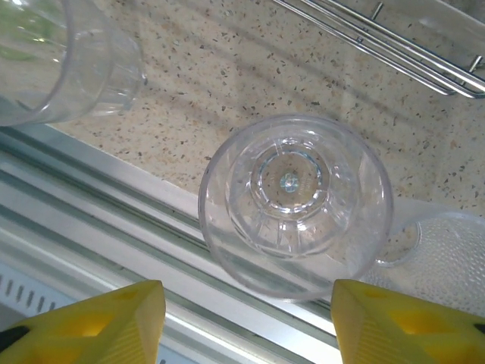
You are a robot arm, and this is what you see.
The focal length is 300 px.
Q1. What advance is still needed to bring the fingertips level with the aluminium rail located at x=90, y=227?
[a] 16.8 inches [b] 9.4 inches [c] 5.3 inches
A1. [c]

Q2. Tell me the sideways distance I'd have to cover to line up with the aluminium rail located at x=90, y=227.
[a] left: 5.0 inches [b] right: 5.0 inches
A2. [a]

